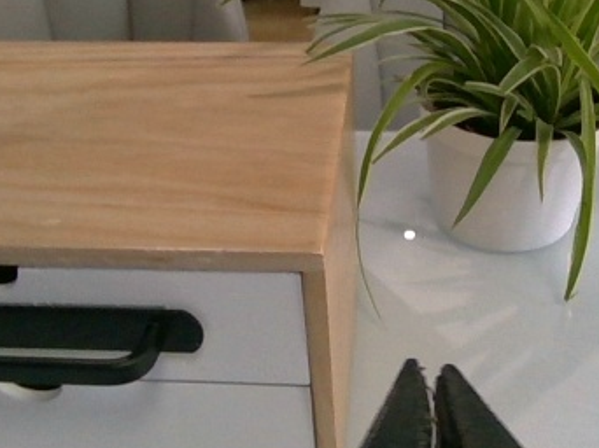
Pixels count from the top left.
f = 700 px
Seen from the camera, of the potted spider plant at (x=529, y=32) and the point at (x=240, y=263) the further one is the potted spider plant at (x=529, y=32).
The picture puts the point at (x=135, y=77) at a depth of 518 mm.
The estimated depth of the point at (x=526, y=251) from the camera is 661 mm.
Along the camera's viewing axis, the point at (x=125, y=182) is 395 mm out.
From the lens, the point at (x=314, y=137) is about 430 mm away.
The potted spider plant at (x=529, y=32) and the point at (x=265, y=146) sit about 258 mm from each other.
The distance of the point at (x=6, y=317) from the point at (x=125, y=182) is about 92 mm.
